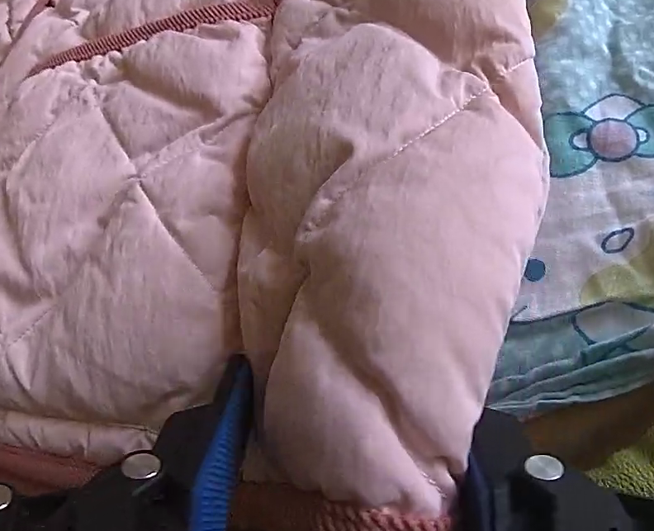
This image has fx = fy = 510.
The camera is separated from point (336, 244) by 0.101 m.
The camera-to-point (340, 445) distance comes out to 0.086 m.
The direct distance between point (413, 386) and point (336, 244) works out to 0.032 m.
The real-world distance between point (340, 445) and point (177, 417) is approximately 0.034 m.
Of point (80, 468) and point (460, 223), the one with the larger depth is point (80, 468).
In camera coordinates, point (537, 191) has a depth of 0.113 m.
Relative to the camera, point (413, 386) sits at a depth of 0.086 m.
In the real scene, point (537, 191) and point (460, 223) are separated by 0.028 m, point to point.
